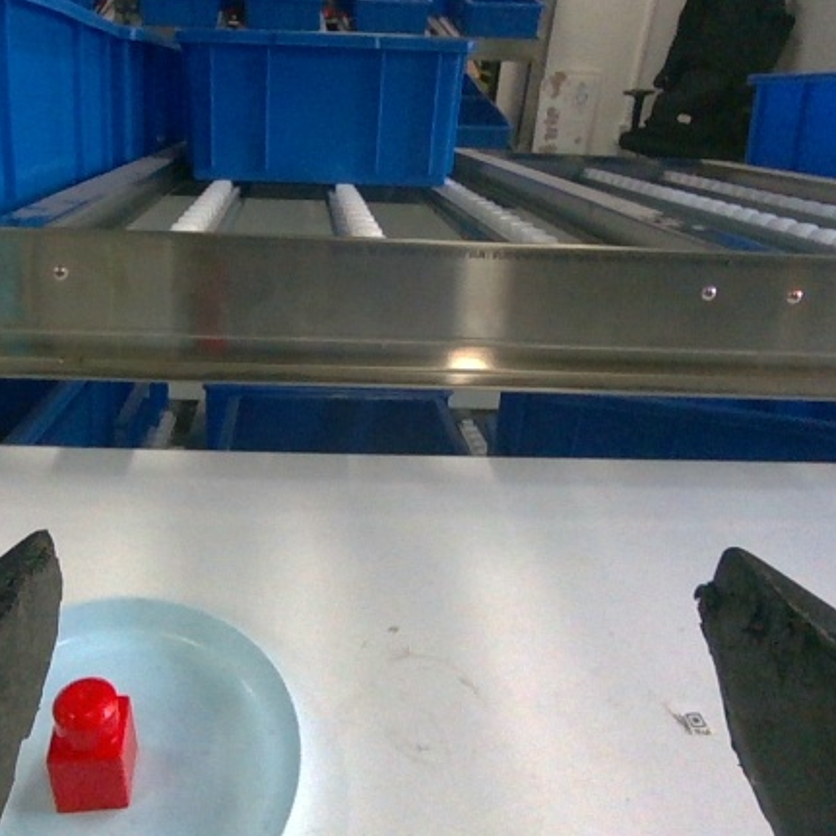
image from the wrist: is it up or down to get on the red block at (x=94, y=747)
down
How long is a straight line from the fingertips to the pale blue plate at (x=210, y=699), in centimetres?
32.2
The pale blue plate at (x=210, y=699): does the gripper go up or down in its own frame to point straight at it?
down
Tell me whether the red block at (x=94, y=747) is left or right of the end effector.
left
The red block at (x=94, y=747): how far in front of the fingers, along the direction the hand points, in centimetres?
12.2
